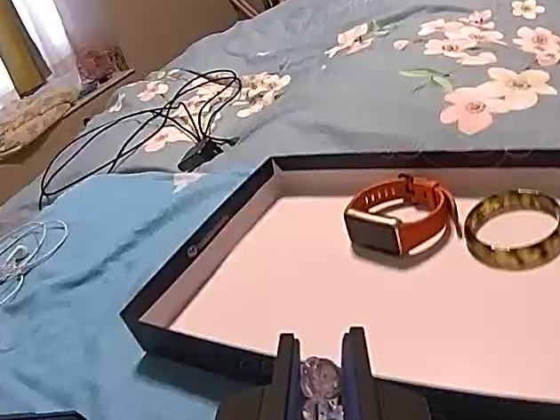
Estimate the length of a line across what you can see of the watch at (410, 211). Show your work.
True size ~ 7.1 cm
Opposite edges: (347, 234), (453, 197)
Apparent size = sqrt((453 - 347)**2 + (234 - 197)**2) = 112 px
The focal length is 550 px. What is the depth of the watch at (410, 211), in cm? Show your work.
Distance from the camera = focal length * true size / apparent size = 550 * 7.1 / 112 = 34.9 cm
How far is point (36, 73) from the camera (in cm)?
239.0
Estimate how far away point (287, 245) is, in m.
0.381
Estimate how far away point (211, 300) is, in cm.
35.6
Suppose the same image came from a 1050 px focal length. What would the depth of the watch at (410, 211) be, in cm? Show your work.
Distance from the camera = focal length * true size / apparent size = 1050 * 7.1 / 112 = 66.6 cm
